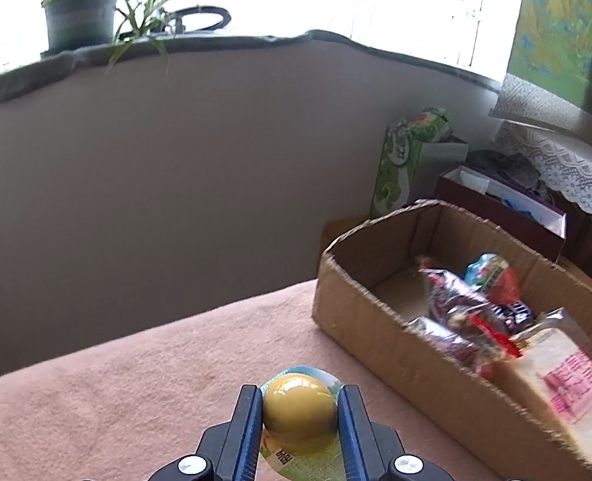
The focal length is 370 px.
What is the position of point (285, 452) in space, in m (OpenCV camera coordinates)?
(-0.004, 0.071, 0.107)

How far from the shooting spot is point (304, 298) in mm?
287

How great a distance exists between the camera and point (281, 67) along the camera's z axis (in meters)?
0.636

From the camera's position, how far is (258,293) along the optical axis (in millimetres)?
903

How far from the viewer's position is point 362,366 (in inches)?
9.19

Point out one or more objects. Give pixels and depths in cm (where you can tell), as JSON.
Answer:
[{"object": "green-printed foil lid", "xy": [317, 469], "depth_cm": 10.4}, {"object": "potted plant", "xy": [82, 15]}]

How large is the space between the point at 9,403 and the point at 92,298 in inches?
20.81

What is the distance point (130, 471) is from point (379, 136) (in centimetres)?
84.1

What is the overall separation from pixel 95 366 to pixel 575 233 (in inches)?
59.47

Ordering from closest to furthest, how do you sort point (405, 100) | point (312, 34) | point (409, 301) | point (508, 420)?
point (508, 420) → point (409, 301) → point (312, 34) → point (405, 100)

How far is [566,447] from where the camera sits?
115mm

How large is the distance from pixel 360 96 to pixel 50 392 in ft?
2.524

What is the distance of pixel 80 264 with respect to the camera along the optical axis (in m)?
0.605

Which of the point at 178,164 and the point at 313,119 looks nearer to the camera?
the point at 178,164

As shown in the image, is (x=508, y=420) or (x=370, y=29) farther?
(x=370, y=29)

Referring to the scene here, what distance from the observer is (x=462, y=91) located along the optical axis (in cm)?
90.4

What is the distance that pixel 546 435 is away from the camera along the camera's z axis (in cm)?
12.4

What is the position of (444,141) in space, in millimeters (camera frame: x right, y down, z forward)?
(358, -254, 820)
